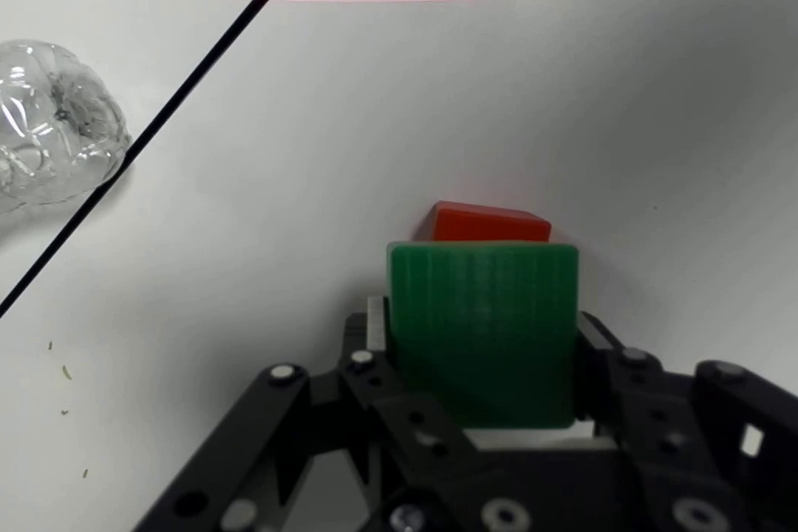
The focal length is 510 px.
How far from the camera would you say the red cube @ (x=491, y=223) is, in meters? 0.222m
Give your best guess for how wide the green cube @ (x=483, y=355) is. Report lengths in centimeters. 5.1cm
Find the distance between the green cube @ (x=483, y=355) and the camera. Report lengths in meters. 0.140m
